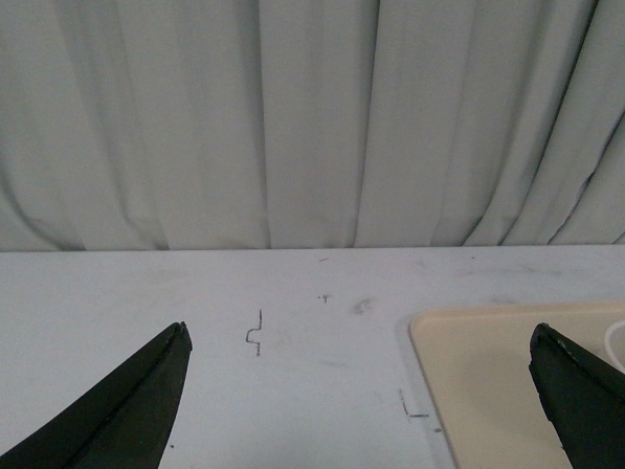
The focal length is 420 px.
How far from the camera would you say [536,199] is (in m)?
0.55

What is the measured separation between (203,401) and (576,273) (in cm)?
50.2

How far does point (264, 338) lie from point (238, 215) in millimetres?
173

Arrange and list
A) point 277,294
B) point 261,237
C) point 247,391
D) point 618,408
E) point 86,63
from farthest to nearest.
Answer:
point 261,237 → point 277,294 → point 86,63 → point 247,391 → point 618,408

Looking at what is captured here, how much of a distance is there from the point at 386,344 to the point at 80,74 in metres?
0.43

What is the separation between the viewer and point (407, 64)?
1.423ft

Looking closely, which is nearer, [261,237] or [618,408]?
[618,408]

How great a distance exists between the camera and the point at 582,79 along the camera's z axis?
45.2cm

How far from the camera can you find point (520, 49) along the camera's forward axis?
445mm

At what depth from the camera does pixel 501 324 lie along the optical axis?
0.47m

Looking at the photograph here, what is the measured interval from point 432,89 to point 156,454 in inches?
17.70

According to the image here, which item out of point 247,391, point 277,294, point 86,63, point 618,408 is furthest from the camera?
point 277,294

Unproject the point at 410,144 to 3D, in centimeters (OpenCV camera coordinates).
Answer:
(11.5, -10.4, 48.8)

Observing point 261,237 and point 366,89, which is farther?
point 261,237

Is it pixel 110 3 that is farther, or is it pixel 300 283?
pixel 300 283

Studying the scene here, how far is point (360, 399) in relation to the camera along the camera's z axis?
1.249 feet

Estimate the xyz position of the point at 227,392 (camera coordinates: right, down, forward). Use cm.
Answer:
(-7.9, 14.7, 38.7)

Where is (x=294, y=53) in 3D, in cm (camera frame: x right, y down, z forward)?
(-1.8, -18.3, 42.4)

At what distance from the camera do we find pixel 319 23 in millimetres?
410

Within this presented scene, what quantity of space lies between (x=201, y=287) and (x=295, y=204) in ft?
0.52

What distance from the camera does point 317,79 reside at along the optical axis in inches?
17.33

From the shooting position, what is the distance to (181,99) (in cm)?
44.8

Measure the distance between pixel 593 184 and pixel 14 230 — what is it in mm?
764
